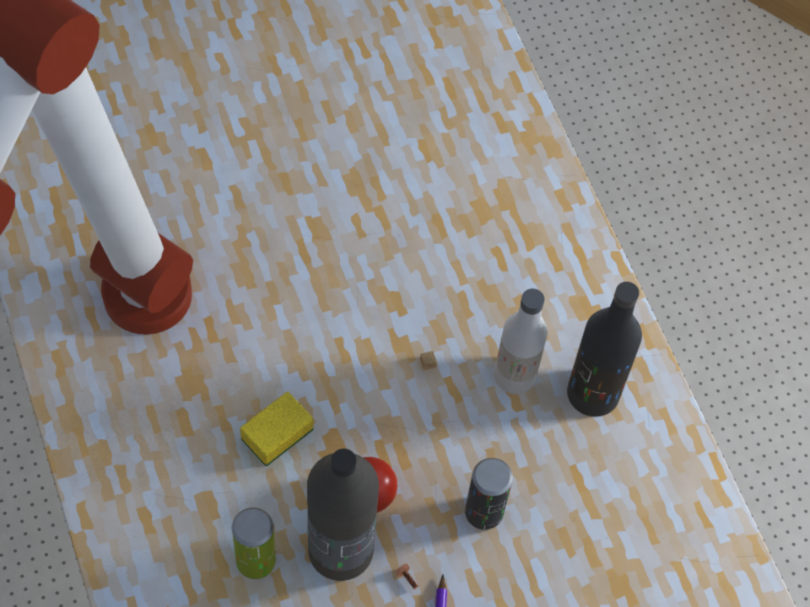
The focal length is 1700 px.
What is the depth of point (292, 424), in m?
2.330
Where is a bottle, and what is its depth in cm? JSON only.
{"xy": [606, 355], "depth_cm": 223.3}
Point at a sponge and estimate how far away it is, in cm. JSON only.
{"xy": [277, 428], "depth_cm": 232.6}
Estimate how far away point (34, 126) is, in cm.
258.4
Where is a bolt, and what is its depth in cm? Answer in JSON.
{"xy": [407, 575], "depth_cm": 226.4}
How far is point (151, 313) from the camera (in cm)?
240.5
